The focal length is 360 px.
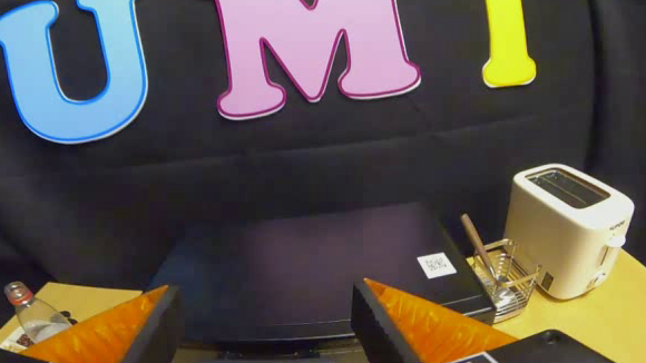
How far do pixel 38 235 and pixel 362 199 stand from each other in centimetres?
73.1

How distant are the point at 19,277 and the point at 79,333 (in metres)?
0.954

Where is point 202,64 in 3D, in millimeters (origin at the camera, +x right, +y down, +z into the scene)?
(-202, -225, 550)

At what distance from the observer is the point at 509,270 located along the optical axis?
579 millimetres

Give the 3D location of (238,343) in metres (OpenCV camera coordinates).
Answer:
(-0.065, 0.166, 0.278)

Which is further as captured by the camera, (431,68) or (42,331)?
(431,68)

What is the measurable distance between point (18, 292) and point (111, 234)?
1.159 ft

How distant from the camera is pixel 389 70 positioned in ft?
2.027

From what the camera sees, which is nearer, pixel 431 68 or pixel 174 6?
pixel 174 6

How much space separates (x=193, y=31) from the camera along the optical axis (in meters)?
0.521

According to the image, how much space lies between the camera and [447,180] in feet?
2.425

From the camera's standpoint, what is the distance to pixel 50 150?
55.0cm

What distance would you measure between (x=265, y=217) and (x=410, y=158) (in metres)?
0.313

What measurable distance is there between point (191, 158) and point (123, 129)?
14.2 centimetres

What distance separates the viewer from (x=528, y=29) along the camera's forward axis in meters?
0.630

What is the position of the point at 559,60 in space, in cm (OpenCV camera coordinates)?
(59.2, -29.3, 67.8)

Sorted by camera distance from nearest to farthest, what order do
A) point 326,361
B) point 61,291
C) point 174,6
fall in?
point 326,361 → point 174,6 → point 61,291

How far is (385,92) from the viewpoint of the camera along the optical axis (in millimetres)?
635

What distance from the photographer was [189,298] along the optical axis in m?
0.335

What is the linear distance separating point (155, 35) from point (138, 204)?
372 mm

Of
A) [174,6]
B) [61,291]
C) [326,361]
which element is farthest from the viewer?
[61,291]

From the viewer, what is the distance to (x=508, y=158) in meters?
0.752

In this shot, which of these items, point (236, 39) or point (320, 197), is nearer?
point (236, 39)
